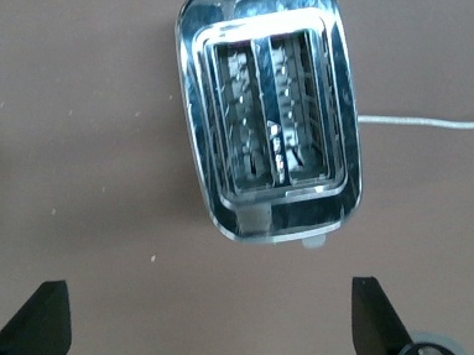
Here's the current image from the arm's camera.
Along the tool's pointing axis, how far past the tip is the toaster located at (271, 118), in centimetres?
27.7 cm
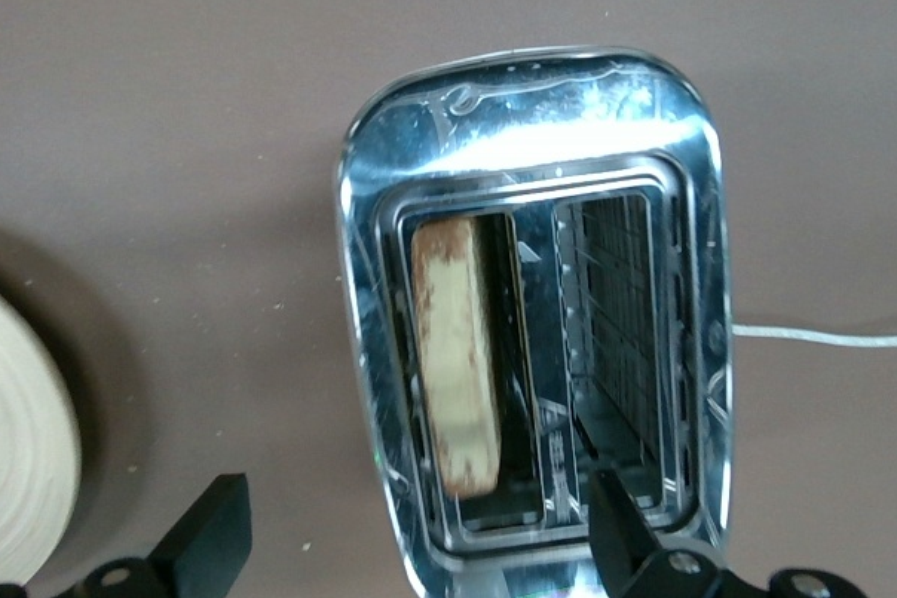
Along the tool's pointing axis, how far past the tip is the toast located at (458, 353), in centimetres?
7.0 cm
